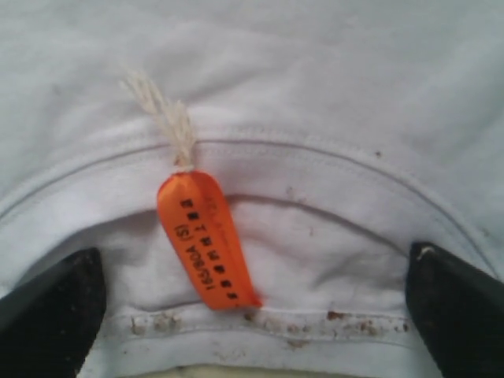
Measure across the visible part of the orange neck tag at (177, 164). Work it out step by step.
Physical size: about 7.1 cm
Opposite edges: (148, 78), (226, 308)
Size in the image = sqrt((226 - 148)^2 + (308 - 78)^2) = 243 px
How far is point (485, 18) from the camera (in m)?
0.10
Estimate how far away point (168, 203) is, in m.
0.10
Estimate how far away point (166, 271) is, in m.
0.13
